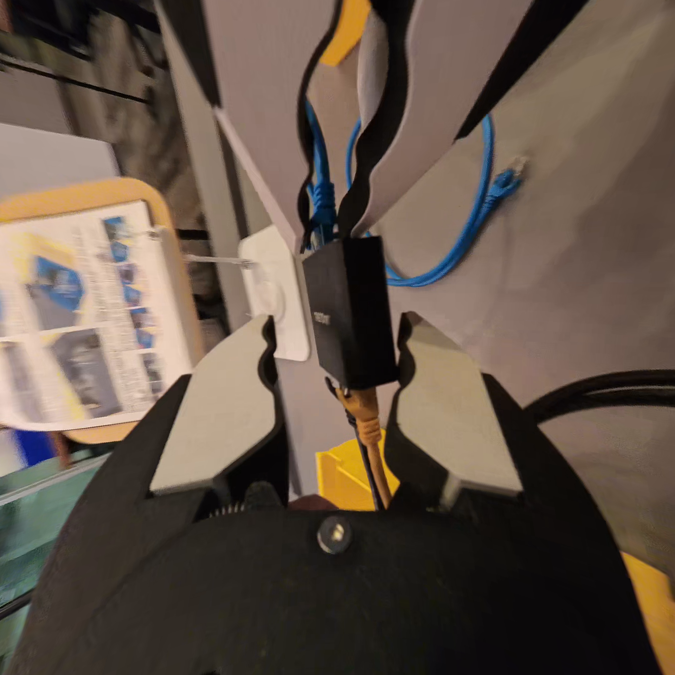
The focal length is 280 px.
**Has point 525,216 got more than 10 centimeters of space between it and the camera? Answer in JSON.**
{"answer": true}

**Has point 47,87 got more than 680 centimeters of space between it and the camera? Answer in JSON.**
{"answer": false}

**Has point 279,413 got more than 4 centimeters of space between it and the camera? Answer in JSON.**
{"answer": true}

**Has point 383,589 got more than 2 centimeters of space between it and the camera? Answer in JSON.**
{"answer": true}

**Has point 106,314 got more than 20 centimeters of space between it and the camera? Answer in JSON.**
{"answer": true}

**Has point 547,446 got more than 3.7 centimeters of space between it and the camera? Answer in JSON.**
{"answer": true}

